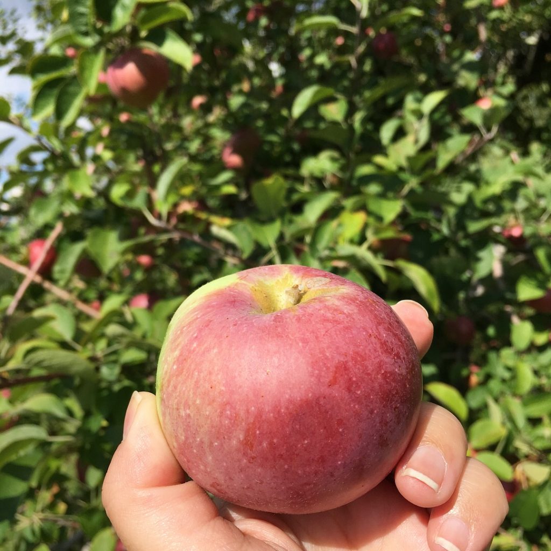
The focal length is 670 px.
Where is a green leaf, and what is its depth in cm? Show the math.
Position in the image: (59, 362)
Edges: (25, 357), (93, 367)
Size in pixels = √((93 - 25)² + (367 - 357)²) = 69 px
True size ≈ 5.1 cm
Depth = focal length × true size / size in pixels = 670 × 5.1 / 69 = 49.5 cm
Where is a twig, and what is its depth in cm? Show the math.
Position in the image: (34, 269)
Edges: (6, 315), (62, 223)
Size in pixels = √((62 - 6)² + (315 - 223)²) = 108 px
True size ≈ 10.7 cm
Depth = focal length × true size / size in pixels = 670 × 10.7 / 108 = 66.4 cm
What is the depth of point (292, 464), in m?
0.33
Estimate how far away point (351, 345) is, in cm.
33.6
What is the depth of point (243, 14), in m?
0.88
